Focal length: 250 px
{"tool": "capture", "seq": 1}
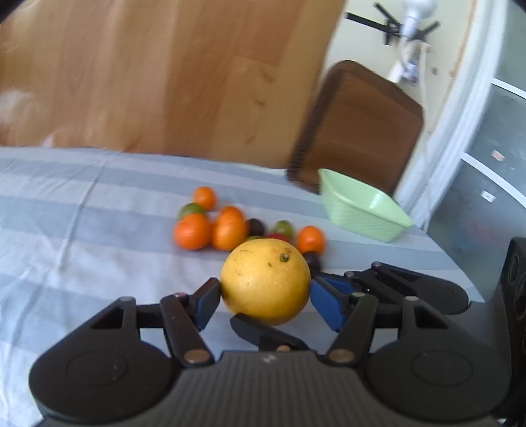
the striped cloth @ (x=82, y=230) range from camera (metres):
0.199
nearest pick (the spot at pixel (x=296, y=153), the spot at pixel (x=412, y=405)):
spot at pixel (x=412, y=405)
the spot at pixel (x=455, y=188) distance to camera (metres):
0.564
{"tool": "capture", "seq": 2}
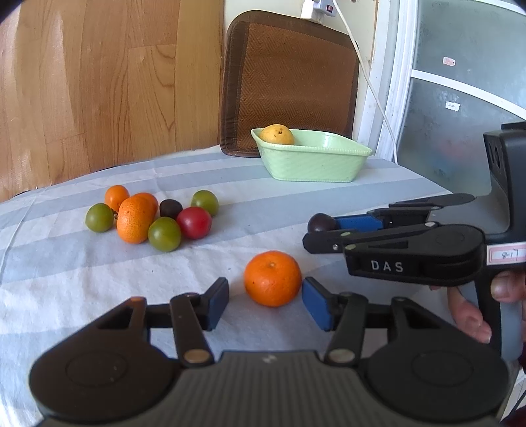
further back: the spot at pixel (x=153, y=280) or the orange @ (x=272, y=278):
spot at pixel (x=153, y=280)
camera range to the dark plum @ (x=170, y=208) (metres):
0.222
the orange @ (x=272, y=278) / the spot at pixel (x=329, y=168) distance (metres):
0.241
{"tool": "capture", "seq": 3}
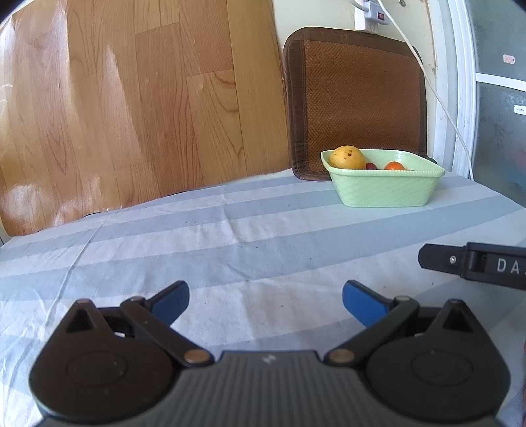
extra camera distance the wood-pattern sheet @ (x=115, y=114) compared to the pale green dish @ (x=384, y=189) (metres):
0.080
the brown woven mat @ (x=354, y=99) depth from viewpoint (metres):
0.444
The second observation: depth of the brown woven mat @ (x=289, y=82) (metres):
0.471
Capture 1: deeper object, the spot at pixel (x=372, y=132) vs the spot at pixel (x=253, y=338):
spot at pixel (x=372, y=132)
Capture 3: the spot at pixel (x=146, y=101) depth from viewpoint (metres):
0.374
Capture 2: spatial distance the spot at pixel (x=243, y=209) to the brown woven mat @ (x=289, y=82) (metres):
0.369
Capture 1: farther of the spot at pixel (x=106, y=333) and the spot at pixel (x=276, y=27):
spot at pixel (x=276, y=27)
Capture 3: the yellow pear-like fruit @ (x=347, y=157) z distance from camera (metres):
0.371
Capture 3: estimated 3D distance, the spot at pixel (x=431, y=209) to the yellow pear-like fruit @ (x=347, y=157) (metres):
0.157
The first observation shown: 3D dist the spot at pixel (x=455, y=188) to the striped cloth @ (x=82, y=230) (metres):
0.838
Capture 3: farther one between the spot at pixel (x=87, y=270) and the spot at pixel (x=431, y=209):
spot at pixel (x=431, y=209)
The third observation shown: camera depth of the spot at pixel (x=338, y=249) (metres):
0.236
